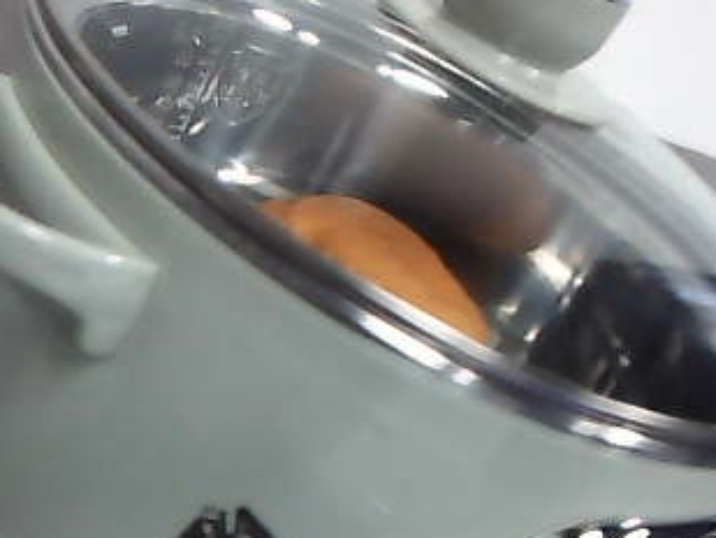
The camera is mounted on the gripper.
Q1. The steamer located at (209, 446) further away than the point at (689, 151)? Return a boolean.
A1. False

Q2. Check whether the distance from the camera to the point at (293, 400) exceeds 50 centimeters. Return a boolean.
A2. False

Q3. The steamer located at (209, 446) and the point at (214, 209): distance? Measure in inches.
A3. 1.9 inches.

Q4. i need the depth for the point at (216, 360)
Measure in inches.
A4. 8.2 inches.

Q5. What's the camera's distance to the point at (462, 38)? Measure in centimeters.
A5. 27.4 centimeters.

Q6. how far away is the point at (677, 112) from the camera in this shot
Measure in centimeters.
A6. 113.5 centimeters.

